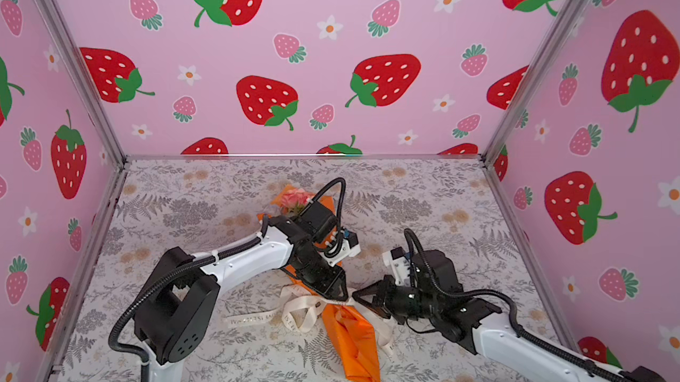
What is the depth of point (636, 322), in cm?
78.3
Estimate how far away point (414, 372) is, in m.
0.833
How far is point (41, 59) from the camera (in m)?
0.908
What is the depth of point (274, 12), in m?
0.934
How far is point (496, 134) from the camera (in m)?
1.209
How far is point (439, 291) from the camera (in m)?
0.657
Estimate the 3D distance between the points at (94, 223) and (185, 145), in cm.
35.6
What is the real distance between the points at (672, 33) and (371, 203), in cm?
69.5
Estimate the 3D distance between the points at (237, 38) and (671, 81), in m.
0.865
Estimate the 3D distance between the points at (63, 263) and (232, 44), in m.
0.714
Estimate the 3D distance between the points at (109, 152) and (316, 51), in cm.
71.2
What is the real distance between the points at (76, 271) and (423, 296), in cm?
87.2
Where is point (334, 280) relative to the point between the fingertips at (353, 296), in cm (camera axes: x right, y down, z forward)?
-4.8, -4.9, -6.9
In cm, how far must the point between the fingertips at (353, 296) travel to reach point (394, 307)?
10.8
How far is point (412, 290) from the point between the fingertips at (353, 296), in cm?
13.9
